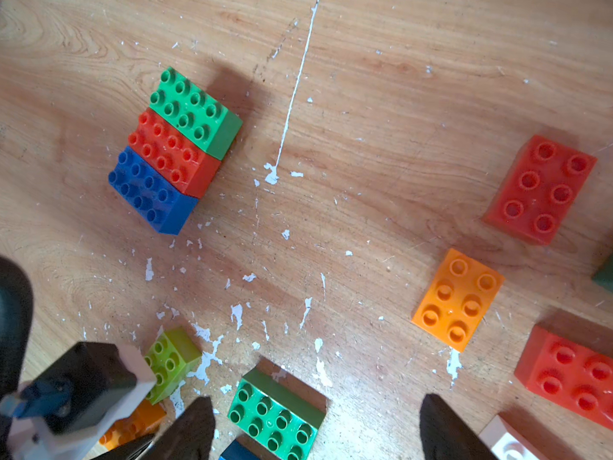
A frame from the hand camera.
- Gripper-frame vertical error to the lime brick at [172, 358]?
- down by 0.084 m
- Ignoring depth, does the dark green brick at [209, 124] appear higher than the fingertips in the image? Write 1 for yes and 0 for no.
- 1
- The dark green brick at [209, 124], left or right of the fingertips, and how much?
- left by 0.077 m
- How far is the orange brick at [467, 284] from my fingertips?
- approximately 0.114 m
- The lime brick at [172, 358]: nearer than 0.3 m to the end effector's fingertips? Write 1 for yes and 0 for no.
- 1
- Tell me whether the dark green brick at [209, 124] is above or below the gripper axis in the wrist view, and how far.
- up by 0.071 m
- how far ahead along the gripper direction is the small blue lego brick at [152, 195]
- approximately 0.141 m
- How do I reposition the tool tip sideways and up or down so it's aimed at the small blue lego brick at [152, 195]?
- left by 0.124 m, then up by 0.027 m
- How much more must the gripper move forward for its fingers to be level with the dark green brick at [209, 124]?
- approximately 0.150 m
